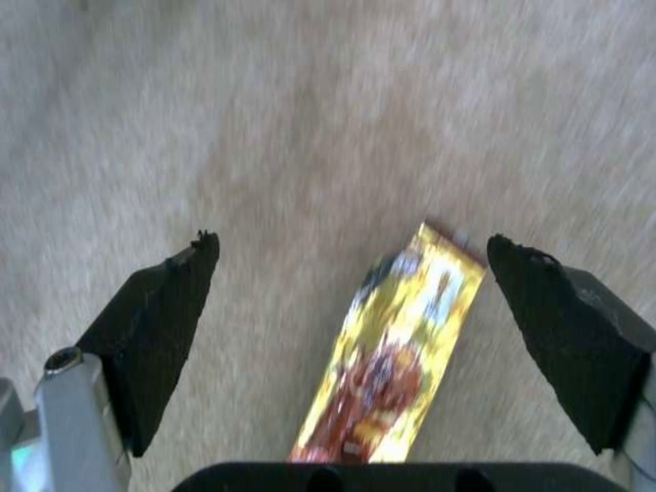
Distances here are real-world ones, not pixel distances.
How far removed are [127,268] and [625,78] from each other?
38.7cm

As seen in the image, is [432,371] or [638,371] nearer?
[638,371]

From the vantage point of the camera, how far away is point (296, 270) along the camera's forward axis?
0.24 meters

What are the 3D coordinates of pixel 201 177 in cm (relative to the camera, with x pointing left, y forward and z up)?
(10.3, 26.7, 4.3)

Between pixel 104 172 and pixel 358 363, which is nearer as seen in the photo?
pixel 358 363

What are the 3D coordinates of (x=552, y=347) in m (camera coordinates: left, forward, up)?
(-0.062, 0.092, -0.021)

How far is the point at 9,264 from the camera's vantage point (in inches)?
10.69

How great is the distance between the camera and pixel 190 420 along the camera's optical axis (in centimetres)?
23.2

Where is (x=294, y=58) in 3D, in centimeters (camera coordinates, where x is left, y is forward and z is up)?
(2.9, 27.7, 11.9)

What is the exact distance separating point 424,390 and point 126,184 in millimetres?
258

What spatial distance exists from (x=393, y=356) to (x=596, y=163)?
177mm

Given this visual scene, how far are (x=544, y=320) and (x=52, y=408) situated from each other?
11.8cm

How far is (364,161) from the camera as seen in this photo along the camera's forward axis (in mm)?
253

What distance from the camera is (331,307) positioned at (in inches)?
9.27

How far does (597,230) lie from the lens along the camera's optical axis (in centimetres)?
22.5

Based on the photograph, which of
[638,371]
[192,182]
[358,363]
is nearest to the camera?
[638,371]

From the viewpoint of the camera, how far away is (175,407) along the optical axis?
0.23 m

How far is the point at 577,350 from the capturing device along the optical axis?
0.08 m

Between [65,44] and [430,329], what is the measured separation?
0.37m

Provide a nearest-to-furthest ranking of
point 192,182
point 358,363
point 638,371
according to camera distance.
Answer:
point 638,371, point 358,363, point 192,182

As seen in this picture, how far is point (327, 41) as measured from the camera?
276mm

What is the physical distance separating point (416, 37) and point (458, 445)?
0.749 feet
